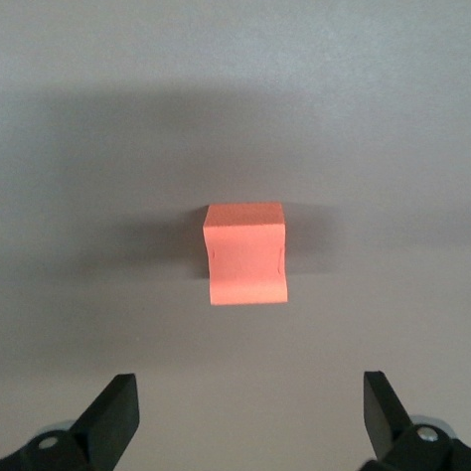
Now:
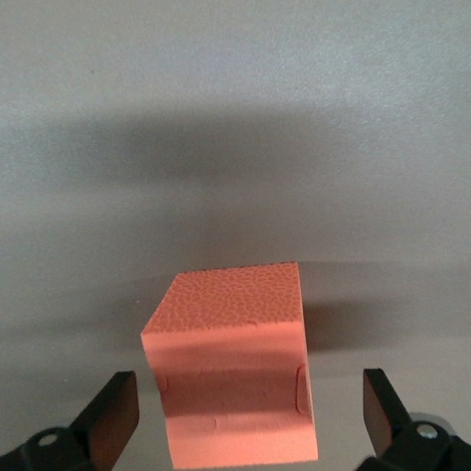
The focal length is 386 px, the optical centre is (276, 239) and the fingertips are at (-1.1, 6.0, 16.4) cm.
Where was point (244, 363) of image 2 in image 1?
[254, 243]
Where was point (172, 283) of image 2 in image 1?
[208, 209]
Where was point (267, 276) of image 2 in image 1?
[264, 207]
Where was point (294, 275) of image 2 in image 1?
[279, 208]
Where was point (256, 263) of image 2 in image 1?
[256, 201]
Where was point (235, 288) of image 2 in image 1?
[247, 211]
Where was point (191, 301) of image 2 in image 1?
[224, 216]
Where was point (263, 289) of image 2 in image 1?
[263, 212]
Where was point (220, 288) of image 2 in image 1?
[238, 211]
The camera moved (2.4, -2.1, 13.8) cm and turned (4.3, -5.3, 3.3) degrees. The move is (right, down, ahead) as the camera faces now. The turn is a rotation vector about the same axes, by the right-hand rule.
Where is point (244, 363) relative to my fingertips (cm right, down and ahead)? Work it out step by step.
In image 1: (254, 243)
Lens distortion: small
Corrected for the turn = (254, 243) rotated by (-4.3, 5.3, -3.3) degrees = (291, 272)
Disparity in y = 272 - 363 = -91 px
Pixels from centre = 272 - 239 = 33 px
Depth = (focal length * move down - pixels from centre * move ahead) / disparity = (386 * (-2.1) - 33 * 13.8) / (-91) = (-810.6 - 455.4) / (-91) = -1266 / (-91) = 13.9 cm
Right of the camera = (x - centre x) * depth / focal length = (244 - 276) * 13.9 / 386 = -1.2 cm
Down from the camera = (y - centre y) * depth / focal length = (363 - 239) * 13.9 / 386 = 4.5 cm
From the fingertips = (right, down, depth) - fingertips = (-1.2, 4.5, 13.9) - (-1.1, 6.0, 16.4) = (-0.1, -1.5, -2.5) cm
Would the fingertips close on that exact spot? maybe
